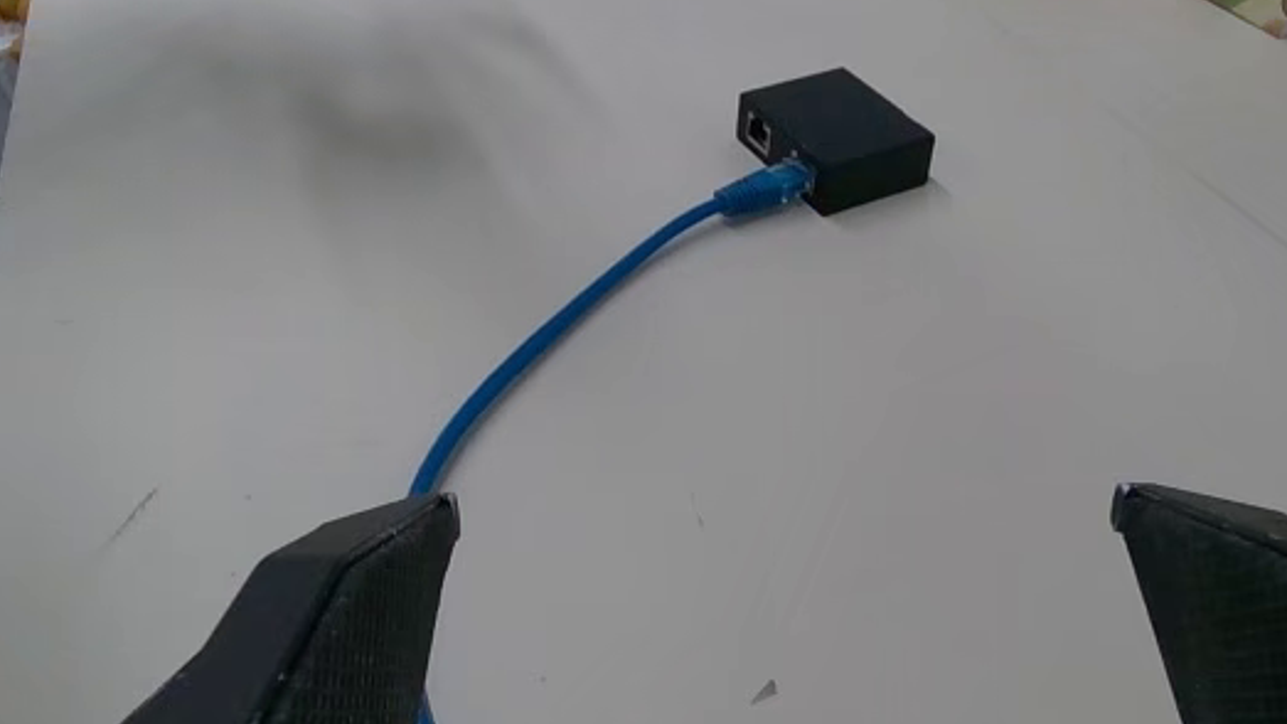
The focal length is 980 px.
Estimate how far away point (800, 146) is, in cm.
31.2
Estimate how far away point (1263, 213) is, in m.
0.335
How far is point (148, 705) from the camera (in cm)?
6.4
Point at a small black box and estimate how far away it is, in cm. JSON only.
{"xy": [828, 124], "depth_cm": 32.2}
